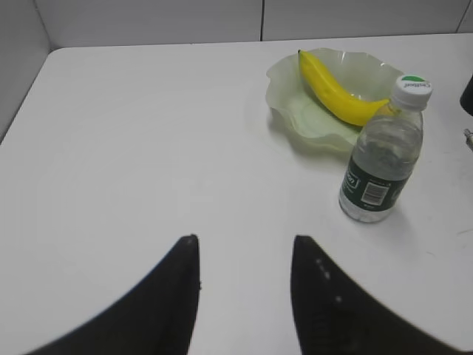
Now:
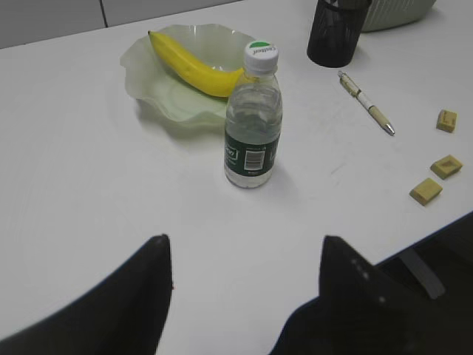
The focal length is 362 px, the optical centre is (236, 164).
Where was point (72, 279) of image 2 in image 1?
hidden
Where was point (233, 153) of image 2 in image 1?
[353, 181]
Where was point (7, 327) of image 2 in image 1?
[119, 273]
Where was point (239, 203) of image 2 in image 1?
[345, 233]
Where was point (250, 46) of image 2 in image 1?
[403, 78]
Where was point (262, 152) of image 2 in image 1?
[386, 188]
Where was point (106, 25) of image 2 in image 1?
[261, 39]
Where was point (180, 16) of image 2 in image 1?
[331, 41]
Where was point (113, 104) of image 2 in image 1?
[249, 109]
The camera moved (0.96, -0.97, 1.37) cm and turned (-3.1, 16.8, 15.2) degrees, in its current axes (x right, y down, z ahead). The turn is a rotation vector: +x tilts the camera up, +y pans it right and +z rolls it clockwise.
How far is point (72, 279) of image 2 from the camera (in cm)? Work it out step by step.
In image 1: hidden, so can't triangulate
Estimated depth ≈ 35.6 cm
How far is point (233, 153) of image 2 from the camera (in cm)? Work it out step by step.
In image 1: (353, 181)
Lens distortion: small
Without the rotation = (353, 181) rotated by (3.1, -16.8, -15.2) degrees = (242, 145)
Parallax in x = 242 − 233 = 9 px, too small to triangulate
Estimated depth ≈ 39.5 cm
